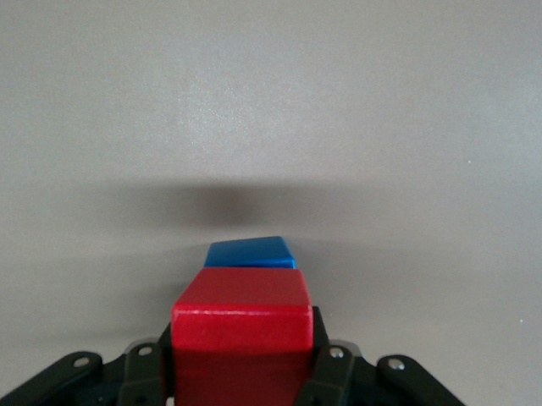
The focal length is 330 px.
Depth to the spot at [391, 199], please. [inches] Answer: Depth: 8.8 inches.
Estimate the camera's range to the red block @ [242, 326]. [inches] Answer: The red block @ [242, 326] sits about 4.7 inches away.
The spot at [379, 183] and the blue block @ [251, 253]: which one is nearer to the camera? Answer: the blue block @ [251, 253]
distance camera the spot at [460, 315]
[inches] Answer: Maybe 9.5 inches.
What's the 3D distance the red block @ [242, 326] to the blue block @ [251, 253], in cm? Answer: Close to 7.2 centimetres.
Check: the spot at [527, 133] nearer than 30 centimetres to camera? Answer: yes
